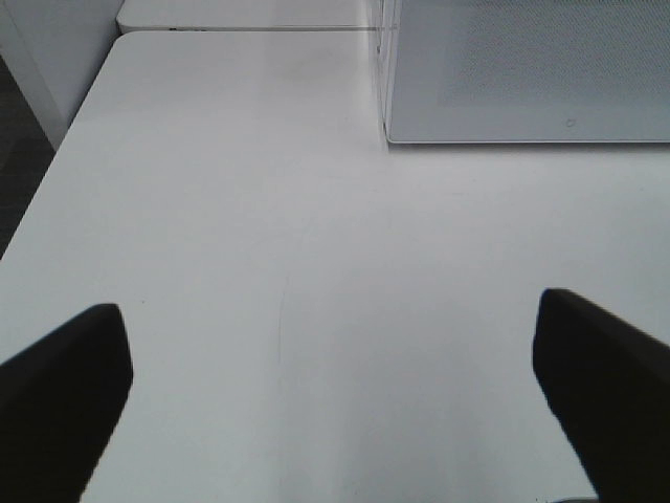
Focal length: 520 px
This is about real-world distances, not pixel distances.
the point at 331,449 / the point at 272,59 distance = 48.7 cm.
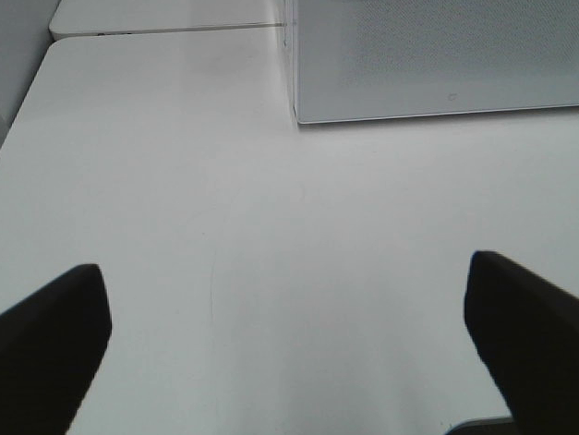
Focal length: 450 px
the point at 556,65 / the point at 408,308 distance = 31.0 cm.
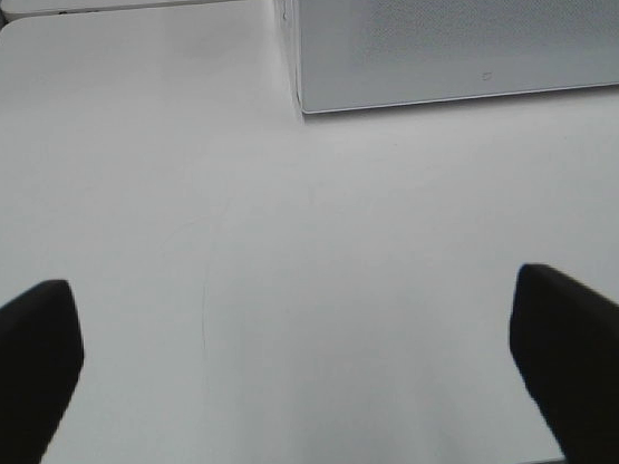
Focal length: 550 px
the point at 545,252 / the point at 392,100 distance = 19.7 cm.
